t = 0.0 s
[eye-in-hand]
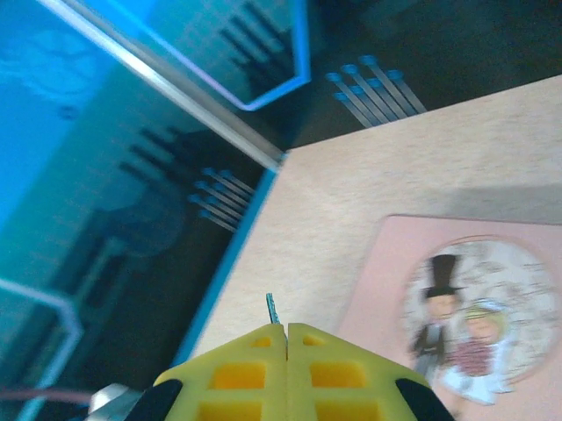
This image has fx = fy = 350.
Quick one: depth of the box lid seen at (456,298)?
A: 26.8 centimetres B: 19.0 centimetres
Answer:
A
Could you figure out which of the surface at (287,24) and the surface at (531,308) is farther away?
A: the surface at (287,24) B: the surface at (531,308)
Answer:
A
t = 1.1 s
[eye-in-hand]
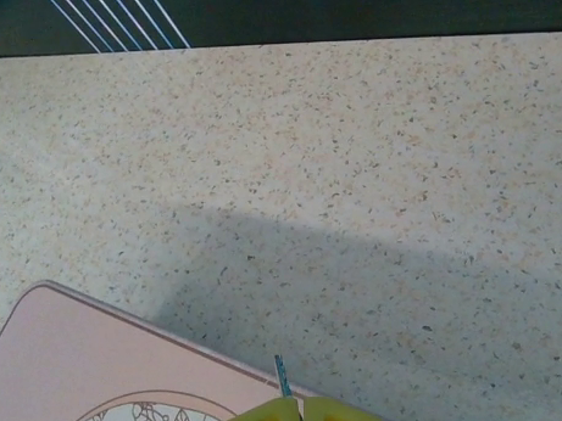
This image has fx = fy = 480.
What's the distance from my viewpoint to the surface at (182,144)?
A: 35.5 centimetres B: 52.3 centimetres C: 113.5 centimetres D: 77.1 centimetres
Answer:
A
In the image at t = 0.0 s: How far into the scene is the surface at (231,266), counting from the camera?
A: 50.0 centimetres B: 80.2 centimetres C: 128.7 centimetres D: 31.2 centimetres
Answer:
B
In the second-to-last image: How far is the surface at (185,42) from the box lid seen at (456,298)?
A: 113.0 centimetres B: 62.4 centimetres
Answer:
B
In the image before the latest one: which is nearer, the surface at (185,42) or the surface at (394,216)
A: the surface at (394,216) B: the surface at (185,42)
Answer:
A
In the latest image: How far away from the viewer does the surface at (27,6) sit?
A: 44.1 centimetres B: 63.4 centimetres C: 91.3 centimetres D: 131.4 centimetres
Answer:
A
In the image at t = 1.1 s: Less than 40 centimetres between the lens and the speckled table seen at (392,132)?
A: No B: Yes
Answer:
B
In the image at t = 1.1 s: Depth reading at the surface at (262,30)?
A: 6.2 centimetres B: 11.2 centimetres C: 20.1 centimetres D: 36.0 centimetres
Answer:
D
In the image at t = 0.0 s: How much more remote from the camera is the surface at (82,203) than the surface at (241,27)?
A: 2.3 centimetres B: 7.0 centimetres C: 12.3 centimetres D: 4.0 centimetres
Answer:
C
